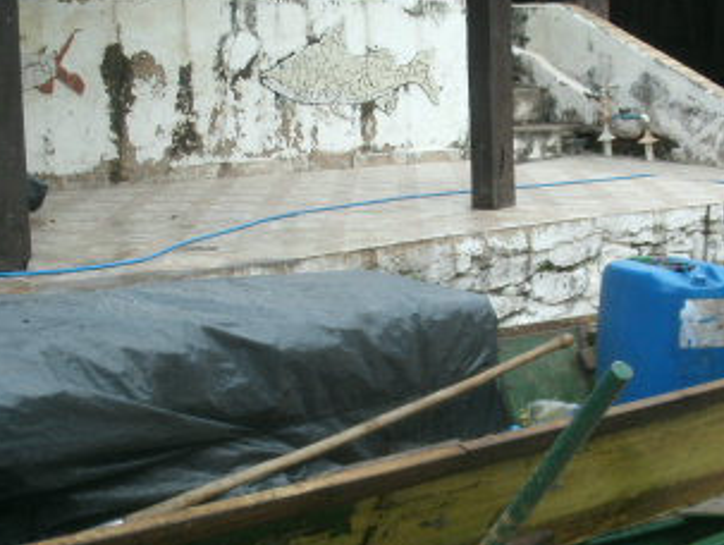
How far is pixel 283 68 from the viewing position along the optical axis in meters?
9.09

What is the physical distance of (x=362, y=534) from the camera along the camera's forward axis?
10.5ft

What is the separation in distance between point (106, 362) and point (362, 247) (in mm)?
3280

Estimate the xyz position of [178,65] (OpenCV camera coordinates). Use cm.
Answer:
(-112, -126, 853)

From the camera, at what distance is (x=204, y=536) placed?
2846 millimetres

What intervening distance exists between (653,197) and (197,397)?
18.4 ft

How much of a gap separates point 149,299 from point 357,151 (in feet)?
19.9

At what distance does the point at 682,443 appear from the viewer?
3.80m

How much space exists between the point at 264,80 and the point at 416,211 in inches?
79.2

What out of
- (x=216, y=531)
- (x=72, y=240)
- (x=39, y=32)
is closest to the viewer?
(x=216, y=531)

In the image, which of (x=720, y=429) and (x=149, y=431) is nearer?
(x=149, y=431)

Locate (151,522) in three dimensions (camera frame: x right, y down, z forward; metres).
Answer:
(-0.42, 0.50, 2.72)

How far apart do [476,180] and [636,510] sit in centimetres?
391

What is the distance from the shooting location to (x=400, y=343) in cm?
377

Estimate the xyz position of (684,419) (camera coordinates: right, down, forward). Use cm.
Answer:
(88, 40, 374)

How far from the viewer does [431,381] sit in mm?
3891

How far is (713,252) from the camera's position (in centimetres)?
822

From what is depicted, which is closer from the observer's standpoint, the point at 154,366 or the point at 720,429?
the point at 154,366

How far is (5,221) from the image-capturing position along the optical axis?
18.8ft

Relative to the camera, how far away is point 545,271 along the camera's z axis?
7178mm

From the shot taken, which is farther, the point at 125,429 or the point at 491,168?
the point at 491,168

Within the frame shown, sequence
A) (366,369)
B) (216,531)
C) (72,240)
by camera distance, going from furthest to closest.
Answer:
1. (72,240)
2. (366,369)
3. (216,531)

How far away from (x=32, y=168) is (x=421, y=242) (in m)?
2.78
